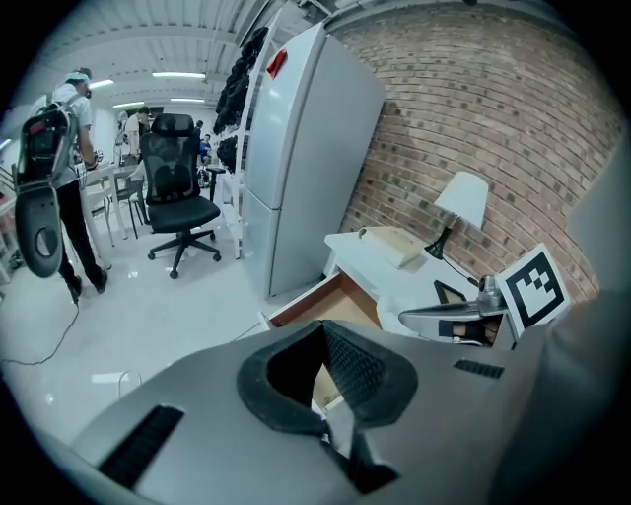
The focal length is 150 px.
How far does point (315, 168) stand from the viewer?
0.652 meters

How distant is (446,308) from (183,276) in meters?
1.411

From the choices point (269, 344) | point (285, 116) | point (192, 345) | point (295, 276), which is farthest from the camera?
point (295, 276)

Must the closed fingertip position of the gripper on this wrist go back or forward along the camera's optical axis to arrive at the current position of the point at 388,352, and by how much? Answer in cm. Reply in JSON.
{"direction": "back", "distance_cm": 4.9}

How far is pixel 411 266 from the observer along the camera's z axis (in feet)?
1.322

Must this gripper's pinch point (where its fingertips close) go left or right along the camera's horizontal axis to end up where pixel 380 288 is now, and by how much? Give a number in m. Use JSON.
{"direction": "right", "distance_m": 0.123}

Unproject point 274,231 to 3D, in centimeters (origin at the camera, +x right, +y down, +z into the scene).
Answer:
(-21.7, -9.8, 72.5)

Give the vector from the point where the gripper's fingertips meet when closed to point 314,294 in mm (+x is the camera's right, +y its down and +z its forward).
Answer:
(-21, 90, 367)

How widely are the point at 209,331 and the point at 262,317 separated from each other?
657mm

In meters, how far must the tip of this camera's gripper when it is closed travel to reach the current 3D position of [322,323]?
0.012

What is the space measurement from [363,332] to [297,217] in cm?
73.2

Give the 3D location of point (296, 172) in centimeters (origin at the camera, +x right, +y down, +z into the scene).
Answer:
(-9.6, -34.8, 60.9)

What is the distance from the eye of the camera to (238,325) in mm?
783

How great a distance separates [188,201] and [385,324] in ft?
4.877

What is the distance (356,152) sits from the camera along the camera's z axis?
0.743 m

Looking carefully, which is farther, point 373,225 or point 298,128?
point 373,225

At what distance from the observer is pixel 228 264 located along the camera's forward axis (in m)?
1.154

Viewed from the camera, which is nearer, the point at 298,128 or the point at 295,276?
the point at 298,128

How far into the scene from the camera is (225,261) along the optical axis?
116.9cm

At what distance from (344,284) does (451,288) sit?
0.348 meters

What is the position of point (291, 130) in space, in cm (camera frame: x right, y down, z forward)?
(-10.3, -46.7, 48.2)

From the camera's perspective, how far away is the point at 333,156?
0.673m

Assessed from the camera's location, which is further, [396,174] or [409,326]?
[396,174]

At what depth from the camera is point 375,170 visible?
2.766ft

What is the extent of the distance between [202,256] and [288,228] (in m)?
0.948

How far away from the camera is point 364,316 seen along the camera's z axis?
1.597ft

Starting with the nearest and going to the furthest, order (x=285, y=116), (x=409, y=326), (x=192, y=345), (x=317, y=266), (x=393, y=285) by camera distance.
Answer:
(x=409, y=326)
(x=393, y=285)
(x=285, y=116)
(x=192, y=345)
(x=317, y=266)
